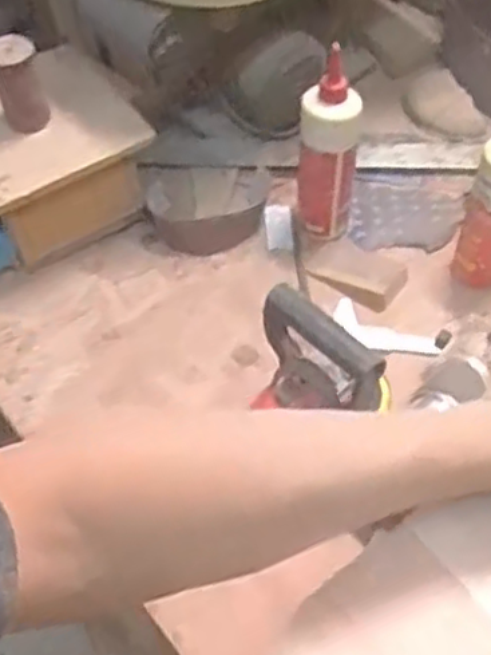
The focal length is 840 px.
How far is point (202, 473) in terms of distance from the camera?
353 millimetres

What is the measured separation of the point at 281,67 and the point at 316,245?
234mm

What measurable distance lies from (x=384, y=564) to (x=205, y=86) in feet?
2.650

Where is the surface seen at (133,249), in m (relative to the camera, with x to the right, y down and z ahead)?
(-0.131, -0.091, 1.004)

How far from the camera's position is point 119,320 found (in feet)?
3.050

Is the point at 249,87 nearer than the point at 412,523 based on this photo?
No

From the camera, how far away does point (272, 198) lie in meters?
1.062

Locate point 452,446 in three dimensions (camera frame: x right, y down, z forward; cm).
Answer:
(10.0, 5.7, 39.6)

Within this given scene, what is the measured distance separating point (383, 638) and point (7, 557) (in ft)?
0.660

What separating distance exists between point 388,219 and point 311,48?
230 mm

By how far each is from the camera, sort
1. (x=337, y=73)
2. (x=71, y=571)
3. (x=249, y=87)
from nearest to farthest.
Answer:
1. (x=71, y=571)
2. (x=337, y=73)
3. (x=249, y=87)

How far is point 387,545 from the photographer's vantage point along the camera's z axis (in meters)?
0.441

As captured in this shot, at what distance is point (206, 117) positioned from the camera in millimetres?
1134

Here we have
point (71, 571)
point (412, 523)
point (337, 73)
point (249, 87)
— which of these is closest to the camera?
point (71, 571)

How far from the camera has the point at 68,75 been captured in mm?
1035

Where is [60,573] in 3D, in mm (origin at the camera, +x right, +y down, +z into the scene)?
(-71, 95, 329)

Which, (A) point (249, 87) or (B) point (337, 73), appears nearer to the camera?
(B) point (337, 73)

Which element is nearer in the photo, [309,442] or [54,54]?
[309,442]

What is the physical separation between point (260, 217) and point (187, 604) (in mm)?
482

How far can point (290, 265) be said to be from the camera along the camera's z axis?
101.2 cm

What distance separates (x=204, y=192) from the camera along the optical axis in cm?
106.8

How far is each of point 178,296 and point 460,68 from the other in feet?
1.744

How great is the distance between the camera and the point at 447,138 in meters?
1.142
